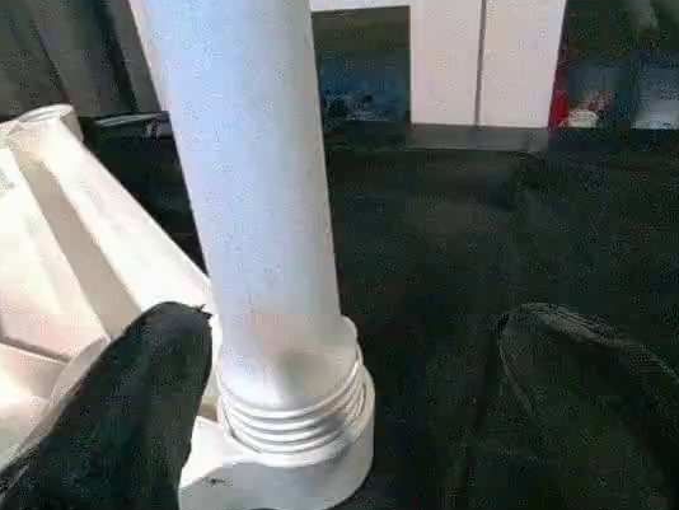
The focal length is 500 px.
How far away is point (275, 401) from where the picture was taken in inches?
6.22

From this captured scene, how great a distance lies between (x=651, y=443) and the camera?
64 millimetres

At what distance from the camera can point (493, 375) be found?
23.2cm

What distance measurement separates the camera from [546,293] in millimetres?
280

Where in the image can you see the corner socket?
(300, 459)

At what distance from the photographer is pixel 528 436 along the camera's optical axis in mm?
204

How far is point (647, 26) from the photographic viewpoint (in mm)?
438

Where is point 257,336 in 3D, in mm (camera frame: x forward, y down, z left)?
(152, 25, 25)

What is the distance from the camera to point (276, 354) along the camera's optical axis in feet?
0.506

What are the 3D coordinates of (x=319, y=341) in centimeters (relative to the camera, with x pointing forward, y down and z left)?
(15.9, 2.8, 0.6)

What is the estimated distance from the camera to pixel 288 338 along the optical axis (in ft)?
0.501
